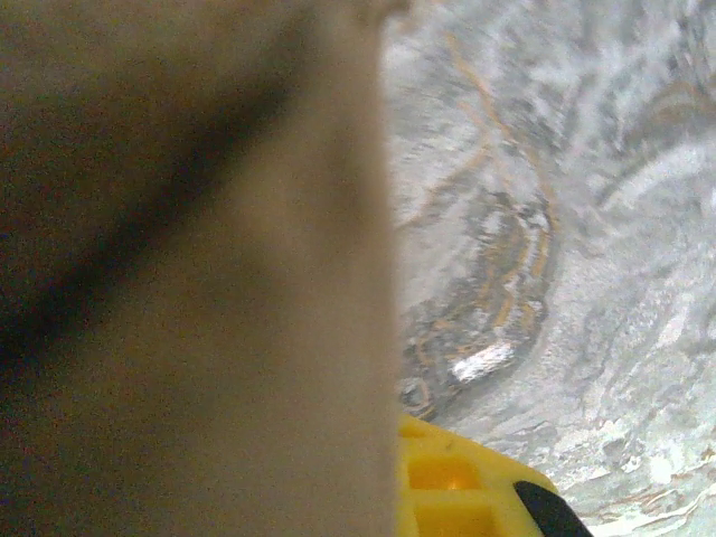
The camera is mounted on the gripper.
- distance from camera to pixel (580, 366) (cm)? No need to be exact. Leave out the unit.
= 18
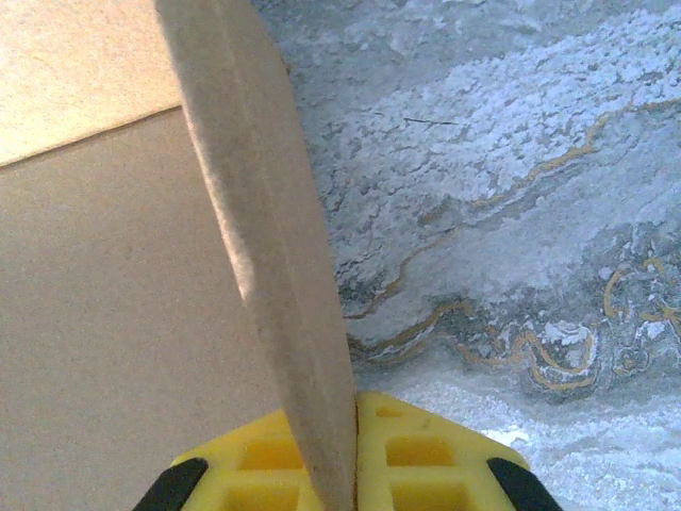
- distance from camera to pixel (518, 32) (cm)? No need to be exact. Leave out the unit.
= 11
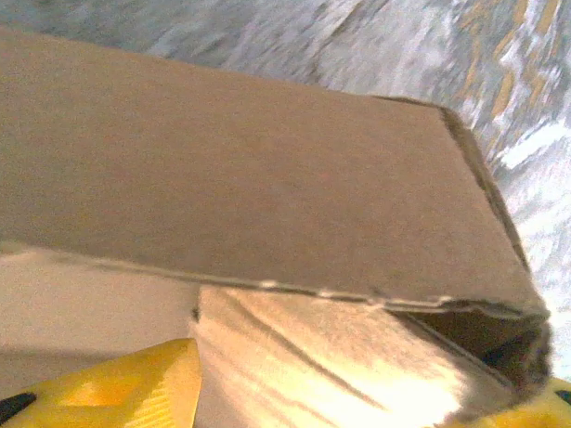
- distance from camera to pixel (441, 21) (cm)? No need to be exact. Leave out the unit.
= 10
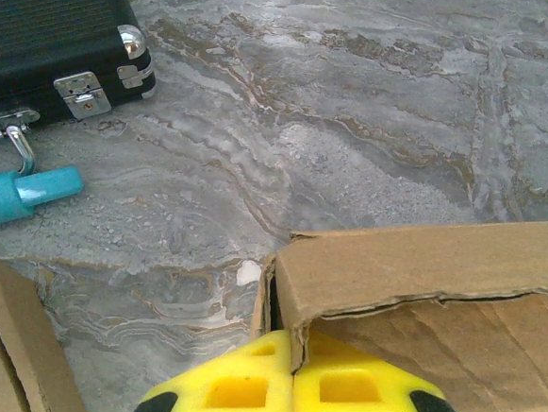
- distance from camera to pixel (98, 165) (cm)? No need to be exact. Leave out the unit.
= 28
